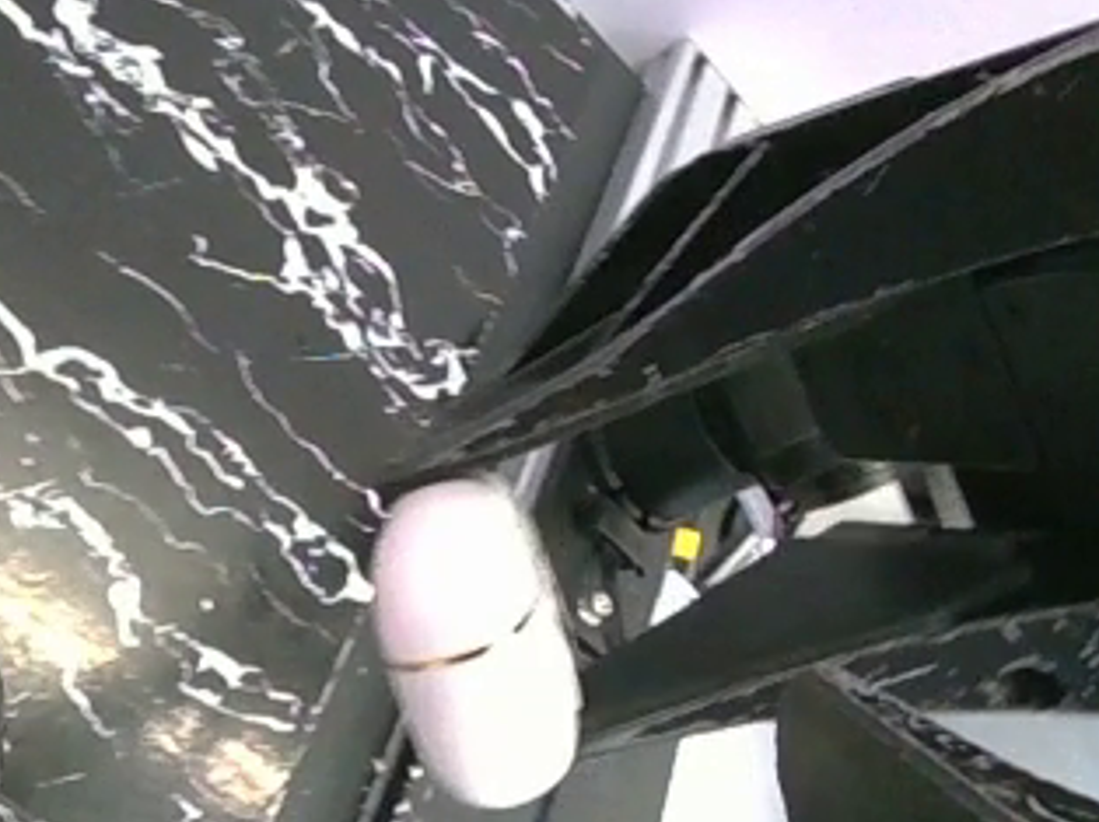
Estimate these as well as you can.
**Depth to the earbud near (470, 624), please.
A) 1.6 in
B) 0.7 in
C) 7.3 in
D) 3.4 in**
C

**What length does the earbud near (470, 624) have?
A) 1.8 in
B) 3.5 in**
A

